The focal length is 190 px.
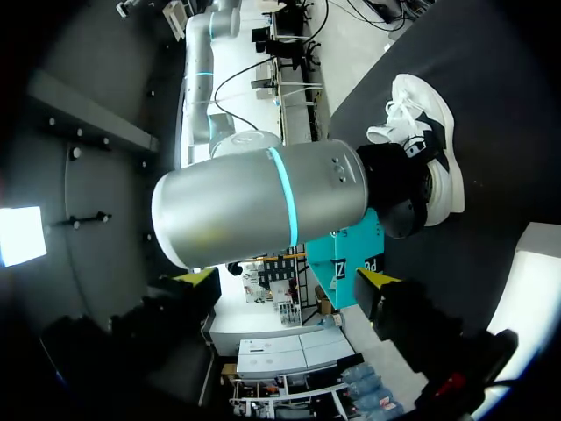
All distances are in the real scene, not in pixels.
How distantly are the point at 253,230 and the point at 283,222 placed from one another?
0.02 metres

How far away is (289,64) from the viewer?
2576 millimetres

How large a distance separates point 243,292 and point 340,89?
392.7 cm

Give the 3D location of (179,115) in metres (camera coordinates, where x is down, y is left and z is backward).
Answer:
(-1.679, 1.951, -2.706)

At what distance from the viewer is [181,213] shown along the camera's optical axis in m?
0.12

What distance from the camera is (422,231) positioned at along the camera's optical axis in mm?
318

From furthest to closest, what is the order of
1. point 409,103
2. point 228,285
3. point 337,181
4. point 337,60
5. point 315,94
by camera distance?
point 228,285 → point 315,94 → point 337,60 → point 409,103 → point 337,181

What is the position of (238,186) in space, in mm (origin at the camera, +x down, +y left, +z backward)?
(-14, 33, -130)

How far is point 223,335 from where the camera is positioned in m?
2.76

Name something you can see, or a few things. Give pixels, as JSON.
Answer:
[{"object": "shoe", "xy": [426, 132]}]

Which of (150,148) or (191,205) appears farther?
(150,148)

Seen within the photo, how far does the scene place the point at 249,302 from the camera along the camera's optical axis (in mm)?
3463

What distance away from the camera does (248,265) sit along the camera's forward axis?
3.36 meters

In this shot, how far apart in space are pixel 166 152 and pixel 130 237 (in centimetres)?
163.7

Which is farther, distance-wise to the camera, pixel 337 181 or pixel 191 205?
pixel 337 181

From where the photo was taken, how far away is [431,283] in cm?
27.5

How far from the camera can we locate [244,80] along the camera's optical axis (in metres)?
3.05

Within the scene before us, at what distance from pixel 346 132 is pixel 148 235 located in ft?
11.74
